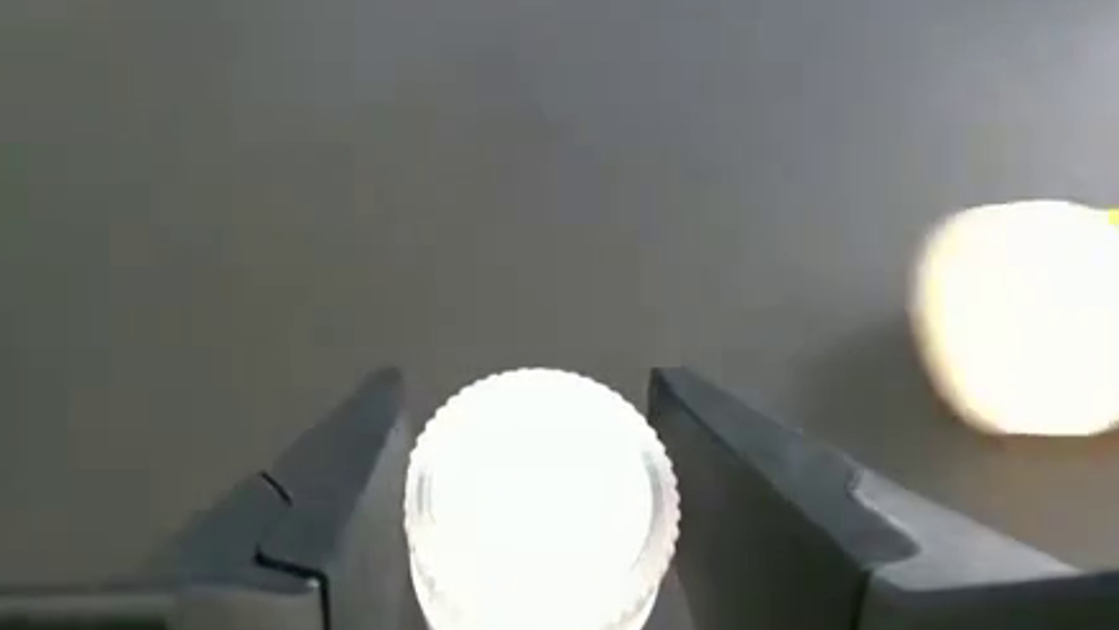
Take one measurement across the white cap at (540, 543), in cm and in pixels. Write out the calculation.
Physical span ≈ 2.8 cm
Opposite edges: (409, 543), (674, 543)
Span in the image = 674 − 409 = 265 px
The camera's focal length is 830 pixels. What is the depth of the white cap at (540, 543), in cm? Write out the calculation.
Distance from the camera = focal length × physical span / span in the image = 830 × 2.8 / 265 = 8.8 cm
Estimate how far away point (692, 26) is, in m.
0.234
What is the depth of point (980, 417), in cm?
17.1
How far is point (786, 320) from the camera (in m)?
0.192
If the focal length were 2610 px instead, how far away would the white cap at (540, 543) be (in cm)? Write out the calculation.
Distance from the camera = focal length × physical span / span in the image = 2610 × 2.8 / 265 = 27.6 cm
